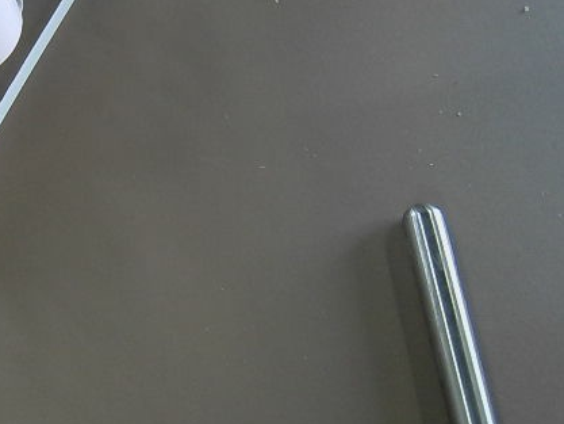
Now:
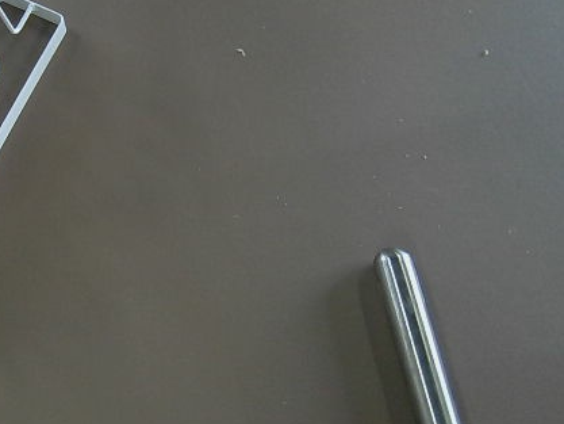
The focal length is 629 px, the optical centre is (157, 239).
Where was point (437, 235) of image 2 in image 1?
[469, 193]
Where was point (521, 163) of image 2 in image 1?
[558, 123]
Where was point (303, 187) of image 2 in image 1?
[333, 139]
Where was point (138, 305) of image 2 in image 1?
[159, 252]
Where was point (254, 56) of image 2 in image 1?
[287, 2]
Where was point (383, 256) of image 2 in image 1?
[413, 212]
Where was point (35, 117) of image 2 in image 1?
[58, 56]
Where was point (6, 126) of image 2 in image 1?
[28, 64]
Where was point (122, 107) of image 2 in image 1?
[148, 50]
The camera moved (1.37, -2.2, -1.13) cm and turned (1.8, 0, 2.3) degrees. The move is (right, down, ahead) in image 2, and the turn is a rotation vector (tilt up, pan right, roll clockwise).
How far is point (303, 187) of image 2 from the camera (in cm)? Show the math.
In image 1: (333, 139)
Lens distortion: small
Without the rotation = (333, 139) rotated by (-1.8, 0, -2.3) degrees = (328, 152)
Shift in y = 152 - 187 = -35 px
Pixels from centre = 152 - 239 = -87 px
Depth = (focal length * move down - pixels from centre * move ahead) / shift = (629 * (-2.2) - (-87) * (-1.13)) / (-35) = (-1383.8 - 98.31) / (-35) = -1482.11 / (-35) = 42.3 cm
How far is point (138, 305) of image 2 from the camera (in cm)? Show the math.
In image 1: (159, 252)
Lens distortion: small
Without the rotation = (159, 252) rotated by (-1.8, 0, -2.3) degrees = (160, 272)
Shift in y = 272 - 305 = -33 px
Pixels from centre = 272 - 239 = 33 px
Depth = (focal length * move down - pixels from centre * move ahead) / shift = (629 * (-2.2) - 33 * (-1.13)) / (-33) = (-1383.8 - (-37.29)) / (-33) = -1346.51 / (-33) = 40.8 cm
